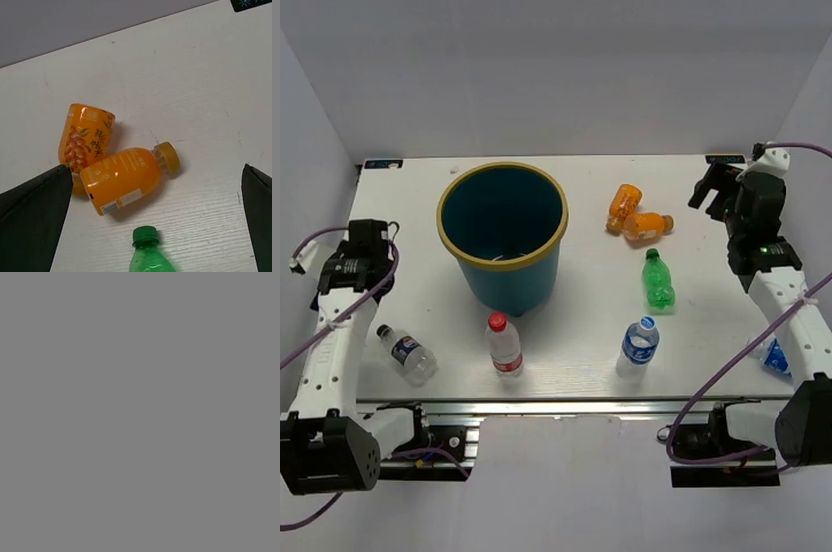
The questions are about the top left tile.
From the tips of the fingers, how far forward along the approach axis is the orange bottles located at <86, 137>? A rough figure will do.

around 7 inches

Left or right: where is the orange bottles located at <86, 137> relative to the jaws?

left

